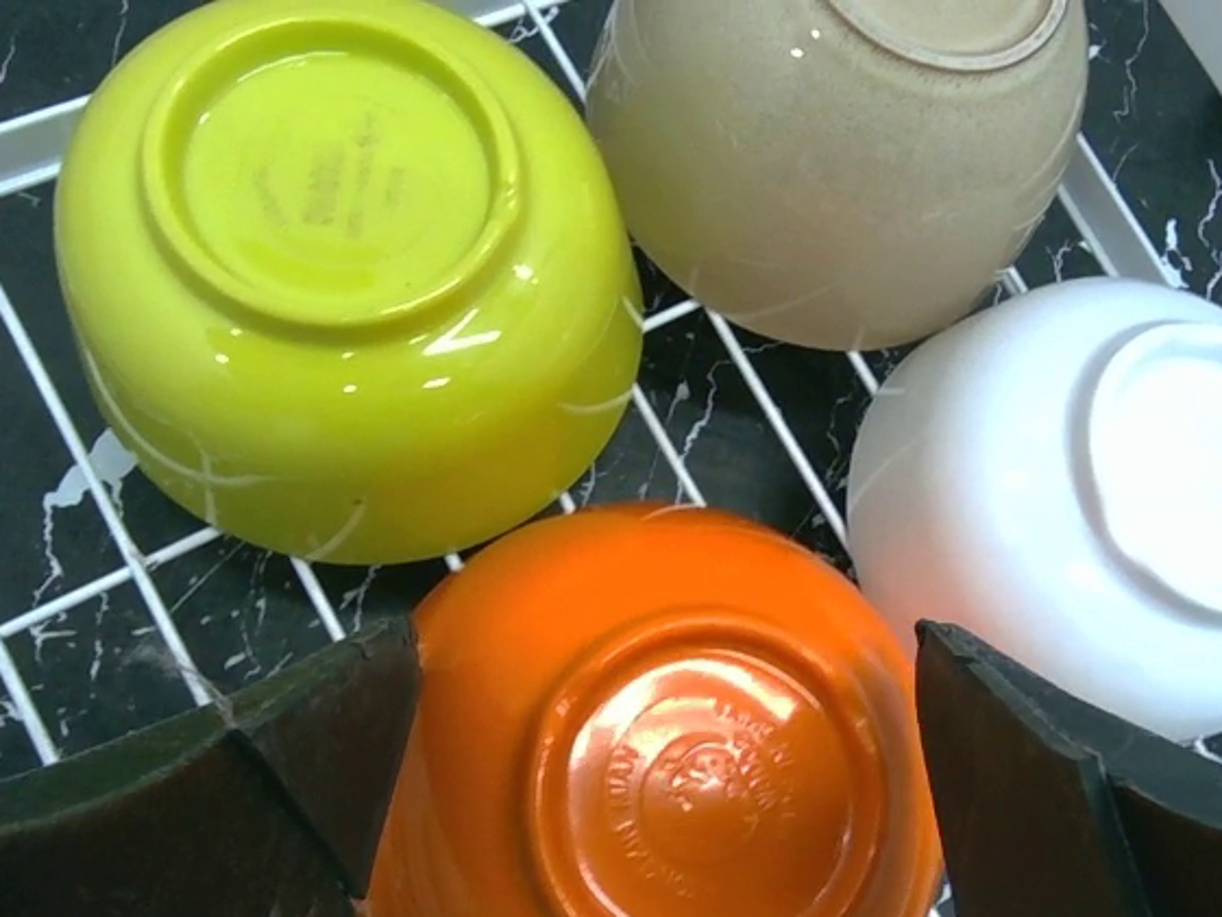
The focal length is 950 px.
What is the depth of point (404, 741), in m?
0.14
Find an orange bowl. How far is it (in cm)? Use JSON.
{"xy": [656, 874], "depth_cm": 13.6}
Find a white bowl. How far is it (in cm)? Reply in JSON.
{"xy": [1116, 502], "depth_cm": 16.8}
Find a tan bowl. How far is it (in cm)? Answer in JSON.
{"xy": [833, 153], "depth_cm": 18.2}
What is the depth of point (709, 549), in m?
0.16
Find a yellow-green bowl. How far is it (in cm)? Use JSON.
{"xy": [340, 262], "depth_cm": 14.9}
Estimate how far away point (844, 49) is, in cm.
17.2
